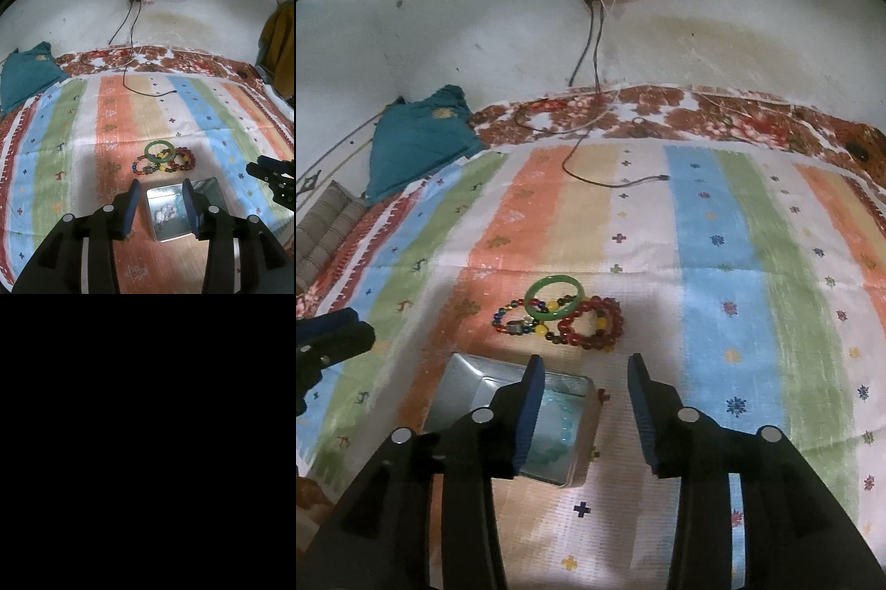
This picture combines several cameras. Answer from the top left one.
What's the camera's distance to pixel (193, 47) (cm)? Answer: 82.5 cm.
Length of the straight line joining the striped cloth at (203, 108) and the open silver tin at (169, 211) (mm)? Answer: ~404 mm
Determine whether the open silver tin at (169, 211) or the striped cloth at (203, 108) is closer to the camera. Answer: It looks like the open silver tin is nearer.
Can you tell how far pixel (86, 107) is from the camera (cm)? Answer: That's 43.6 cm.
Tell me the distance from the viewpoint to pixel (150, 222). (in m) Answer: I'd estimate 0.244 m.
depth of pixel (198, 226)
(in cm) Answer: 6.8 cm.
